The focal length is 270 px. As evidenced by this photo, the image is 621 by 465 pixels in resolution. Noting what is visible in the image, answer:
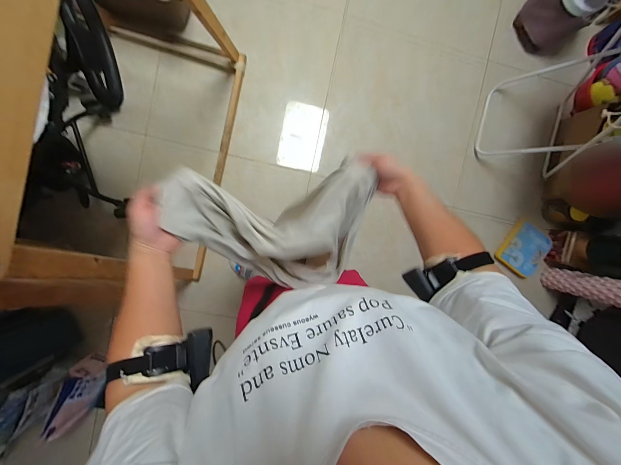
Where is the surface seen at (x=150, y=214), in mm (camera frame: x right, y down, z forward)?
(-243, -28, 405)

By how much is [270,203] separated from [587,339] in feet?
6.529

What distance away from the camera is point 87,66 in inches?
20.80

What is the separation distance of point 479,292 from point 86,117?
157.4 cm

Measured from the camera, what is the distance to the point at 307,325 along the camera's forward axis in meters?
0.284

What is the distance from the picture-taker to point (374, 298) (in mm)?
289

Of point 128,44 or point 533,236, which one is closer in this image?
point 128,44

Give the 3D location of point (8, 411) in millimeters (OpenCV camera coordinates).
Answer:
(-1139, 675, 1002)

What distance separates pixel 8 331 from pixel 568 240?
112.42 inches

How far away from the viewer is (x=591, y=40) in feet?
5.227

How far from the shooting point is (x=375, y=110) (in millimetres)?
1350

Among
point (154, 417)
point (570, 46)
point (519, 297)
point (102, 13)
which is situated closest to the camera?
point (154, 417)

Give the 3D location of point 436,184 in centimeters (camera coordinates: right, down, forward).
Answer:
(69.9, -26.7, 148.0)

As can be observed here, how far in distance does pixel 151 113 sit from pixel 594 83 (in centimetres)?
247.7

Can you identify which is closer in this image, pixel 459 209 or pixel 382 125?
pixel 382 125

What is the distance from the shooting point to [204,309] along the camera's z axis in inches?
52.06

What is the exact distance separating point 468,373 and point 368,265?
1284 mm

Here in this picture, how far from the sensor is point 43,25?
33.2 centimetres

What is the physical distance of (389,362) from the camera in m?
0.241

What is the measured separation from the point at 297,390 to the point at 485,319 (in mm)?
207

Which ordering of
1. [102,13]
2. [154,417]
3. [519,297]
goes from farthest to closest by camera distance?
[102,13]
[519,297]
[154,417]

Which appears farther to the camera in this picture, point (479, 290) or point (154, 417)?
point (479, 290)

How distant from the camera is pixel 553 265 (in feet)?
5.351
